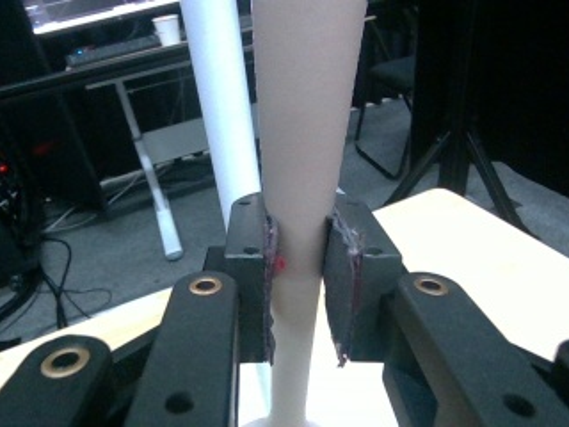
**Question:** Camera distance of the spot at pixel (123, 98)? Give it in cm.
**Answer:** around 148.1 cm

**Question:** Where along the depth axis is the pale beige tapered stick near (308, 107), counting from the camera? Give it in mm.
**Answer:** around 71 mm

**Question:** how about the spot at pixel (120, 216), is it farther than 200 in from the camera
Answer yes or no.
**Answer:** no

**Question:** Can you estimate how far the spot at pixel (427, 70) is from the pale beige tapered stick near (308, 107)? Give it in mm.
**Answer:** around 1551 mm

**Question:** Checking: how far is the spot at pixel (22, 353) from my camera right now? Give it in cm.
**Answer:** around 45.9 cm

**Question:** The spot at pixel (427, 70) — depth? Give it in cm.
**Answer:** around 144.3 cm

